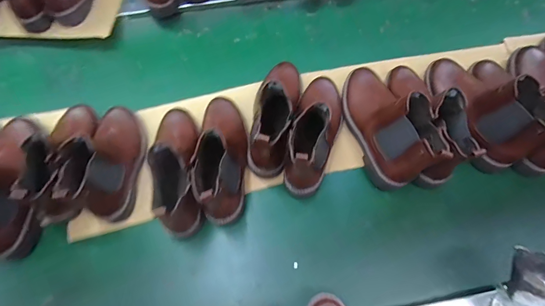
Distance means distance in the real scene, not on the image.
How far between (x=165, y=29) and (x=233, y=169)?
1.552 feet

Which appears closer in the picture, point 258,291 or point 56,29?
point 258,291

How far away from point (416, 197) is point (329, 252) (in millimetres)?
207

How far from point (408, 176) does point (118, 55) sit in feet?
2.40

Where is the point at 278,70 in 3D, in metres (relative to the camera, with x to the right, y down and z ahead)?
(0.014, -0.181, 0.698)

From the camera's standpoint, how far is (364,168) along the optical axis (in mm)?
652

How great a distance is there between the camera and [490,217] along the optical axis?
0.64 m

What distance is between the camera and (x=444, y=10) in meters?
0.88

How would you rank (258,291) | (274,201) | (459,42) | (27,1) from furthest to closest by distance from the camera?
(459,42), (27,1), (274,201), (258,291)

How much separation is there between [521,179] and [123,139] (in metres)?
0.81

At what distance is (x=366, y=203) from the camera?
0.63 m

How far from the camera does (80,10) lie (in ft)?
2.56

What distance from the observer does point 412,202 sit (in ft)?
2.07

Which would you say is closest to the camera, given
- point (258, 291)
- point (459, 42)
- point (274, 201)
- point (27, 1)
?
point (258, 291)

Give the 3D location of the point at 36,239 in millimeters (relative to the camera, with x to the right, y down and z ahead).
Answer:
(-451, 165, 606)

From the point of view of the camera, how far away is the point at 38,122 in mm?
687

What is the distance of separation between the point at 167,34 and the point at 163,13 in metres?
0.05

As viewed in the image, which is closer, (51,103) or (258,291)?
(258,291)

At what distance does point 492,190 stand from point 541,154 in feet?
0.36

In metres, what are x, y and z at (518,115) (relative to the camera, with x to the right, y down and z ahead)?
(0.433, -0.067, 0.555)

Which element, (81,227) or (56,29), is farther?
(56,29)

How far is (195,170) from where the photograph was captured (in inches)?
19.73

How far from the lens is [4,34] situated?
30.69 inches
